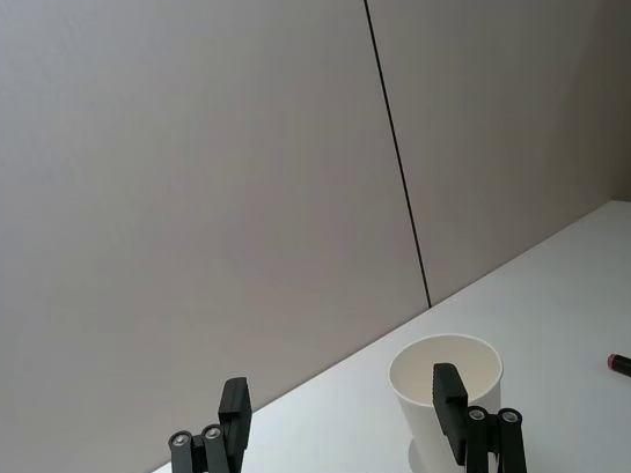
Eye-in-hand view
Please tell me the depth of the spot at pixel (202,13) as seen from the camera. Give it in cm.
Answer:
41.5 cm
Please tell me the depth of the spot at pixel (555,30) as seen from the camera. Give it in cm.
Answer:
61.8 cm
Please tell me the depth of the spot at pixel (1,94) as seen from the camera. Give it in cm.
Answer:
35.8 cm
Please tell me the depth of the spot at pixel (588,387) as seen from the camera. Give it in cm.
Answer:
43.0 cm
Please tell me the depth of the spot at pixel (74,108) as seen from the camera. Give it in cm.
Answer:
38.3 cm
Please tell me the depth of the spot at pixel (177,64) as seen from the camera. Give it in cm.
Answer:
41.4 cm
